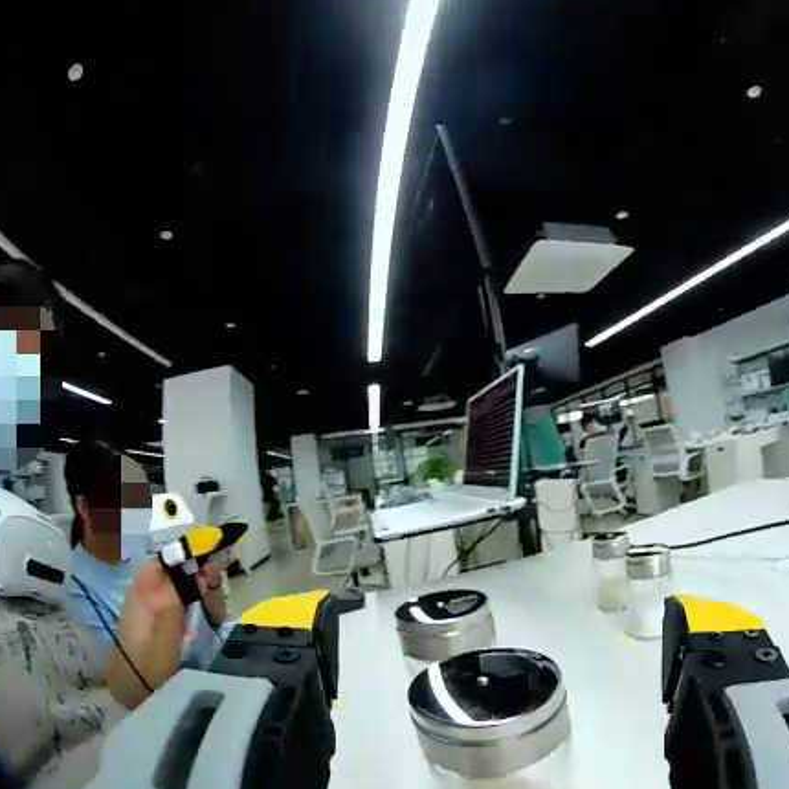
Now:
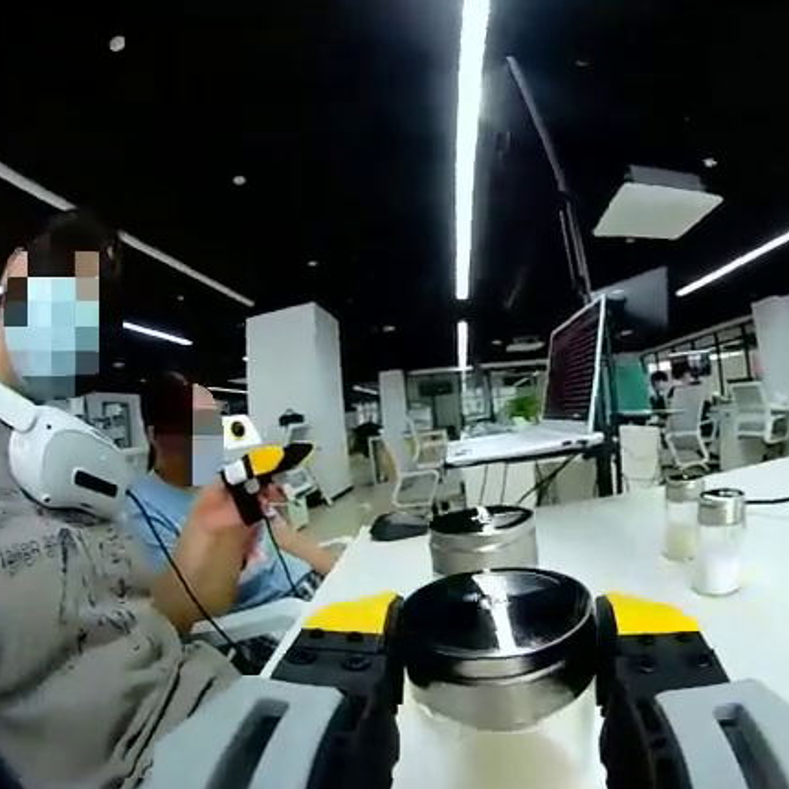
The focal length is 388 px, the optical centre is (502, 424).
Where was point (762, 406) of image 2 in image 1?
[676, 446]
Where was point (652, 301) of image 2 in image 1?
[563, 358]
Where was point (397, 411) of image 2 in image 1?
[310, 476]
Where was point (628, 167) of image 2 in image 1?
[542, 225]
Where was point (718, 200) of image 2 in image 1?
[629, 251]
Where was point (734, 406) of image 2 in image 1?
[648, 449]
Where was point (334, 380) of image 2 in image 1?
[249, 445]
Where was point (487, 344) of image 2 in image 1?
[398, 404]
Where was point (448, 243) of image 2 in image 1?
[363, 304]
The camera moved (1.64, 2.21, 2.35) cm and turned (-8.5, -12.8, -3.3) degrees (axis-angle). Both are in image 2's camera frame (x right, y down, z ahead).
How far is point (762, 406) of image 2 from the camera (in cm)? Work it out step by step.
Match in image 1: (676, 446)
Lens distortion: too large to triangulate
Estimated depth ≈ 295.5 cm
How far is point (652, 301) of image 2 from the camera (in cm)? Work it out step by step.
Match in image 1: (563, 358)
Lens distortion: too large to triangulate
Estimated depth ≈ 177.5 cm
